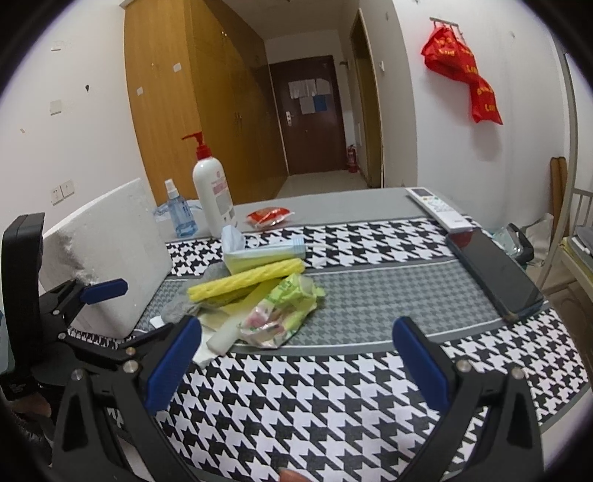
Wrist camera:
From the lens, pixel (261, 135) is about 252.4 cm away.
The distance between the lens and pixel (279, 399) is 14.4 cm.
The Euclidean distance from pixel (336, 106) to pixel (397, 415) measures 391.4 cm.
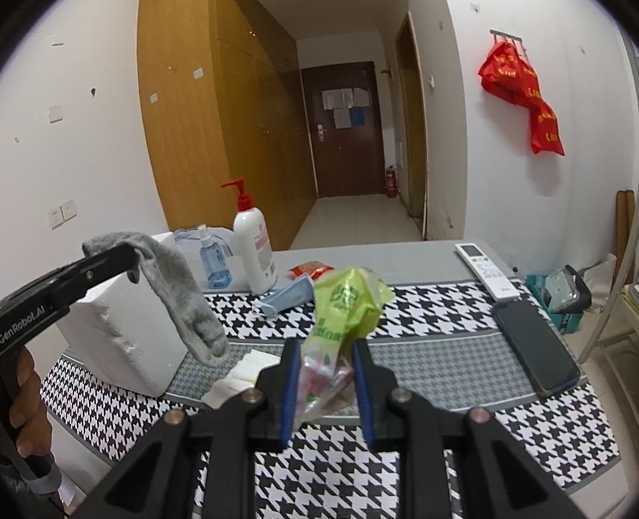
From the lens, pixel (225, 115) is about 131.5 cm away.
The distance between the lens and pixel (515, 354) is 24.4 cm.
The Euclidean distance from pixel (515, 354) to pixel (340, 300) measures 28.6 cm.
